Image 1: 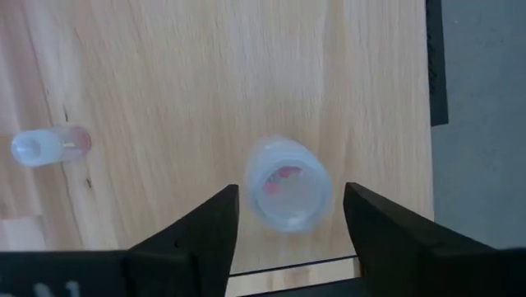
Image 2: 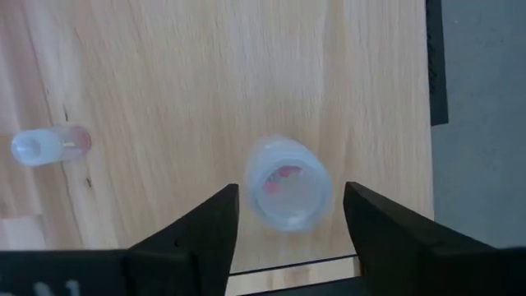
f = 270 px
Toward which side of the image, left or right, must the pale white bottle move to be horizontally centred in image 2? right
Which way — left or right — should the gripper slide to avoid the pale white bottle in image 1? right
